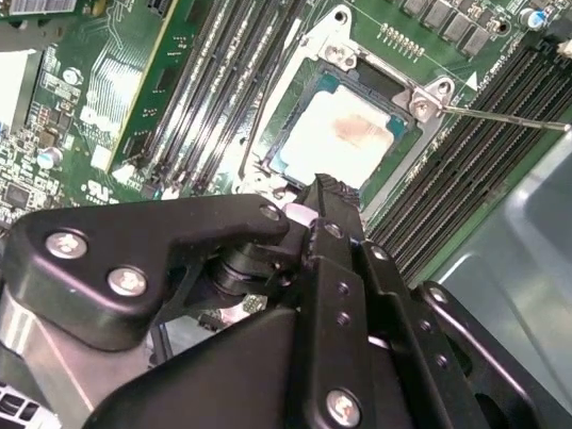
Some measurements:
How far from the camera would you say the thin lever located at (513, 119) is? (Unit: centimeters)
About 19 cm.
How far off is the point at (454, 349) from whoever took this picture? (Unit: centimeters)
About 10 cm.
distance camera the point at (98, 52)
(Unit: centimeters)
About 19 cm.
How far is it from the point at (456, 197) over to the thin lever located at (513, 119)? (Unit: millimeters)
About 45 mm.
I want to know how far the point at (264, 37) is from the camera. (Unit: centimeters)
About 18 cm.
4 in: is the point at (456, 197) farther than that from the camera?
Yes.
